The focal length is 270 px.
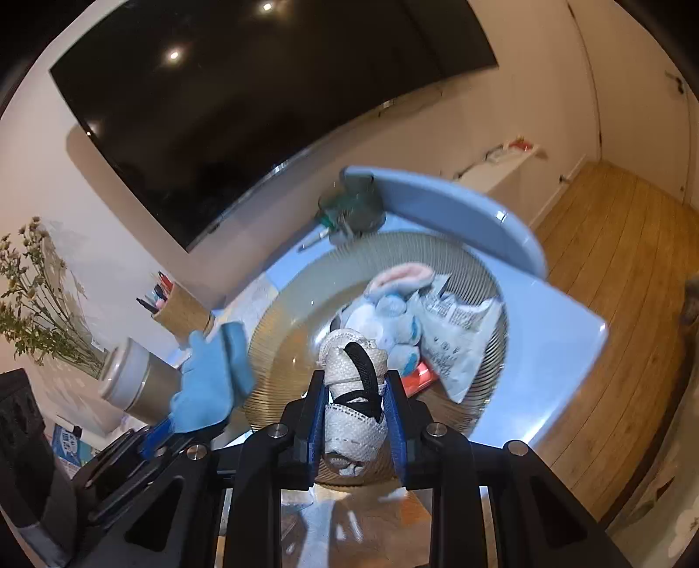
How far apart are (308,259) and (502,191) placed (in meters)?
0.660

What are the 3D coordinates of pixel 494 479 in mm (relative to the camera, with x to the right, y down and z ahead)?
(43, 51, 61)

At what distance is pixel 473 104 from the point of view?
606 millimetres

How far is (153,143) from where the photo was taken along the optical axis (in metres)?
0.273

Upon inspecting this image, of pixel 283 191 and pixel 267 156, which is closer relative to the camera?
pixel 267 156

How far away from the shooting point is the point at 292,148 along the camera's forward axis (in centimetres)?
39.7

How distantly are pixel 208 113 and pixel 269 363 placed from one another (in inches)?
15.56

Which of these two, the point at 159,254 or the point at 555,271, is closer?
the point at 159,254

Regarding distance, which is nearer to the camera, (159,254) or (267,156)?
(267,156)

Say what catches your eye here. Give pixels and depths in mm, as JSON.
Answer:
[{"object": "black strap", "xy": [370, 379], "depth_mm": 117}, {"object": "printed soft packet", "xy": [455, 332], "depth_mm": 199}, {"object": "blue-and-pink plush toy", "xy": [393, 306], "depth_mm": 246}]

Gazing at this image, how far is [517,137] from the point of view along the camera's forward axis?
0.773m

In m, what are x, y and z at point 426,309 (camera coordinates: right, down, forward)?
(0.061, 0.001, 0.216)

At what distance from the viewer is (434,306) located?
214 millimetres

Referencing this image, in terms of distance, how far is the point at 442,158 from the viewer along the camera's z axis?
26.39 inches

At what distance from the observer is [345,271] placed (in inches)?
12.89

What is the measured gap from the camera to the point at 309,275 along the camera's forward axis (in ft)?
1.083

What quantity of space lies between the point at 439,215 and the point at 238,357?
0.323m

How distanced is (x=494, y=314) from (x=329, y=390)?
0.141 meters
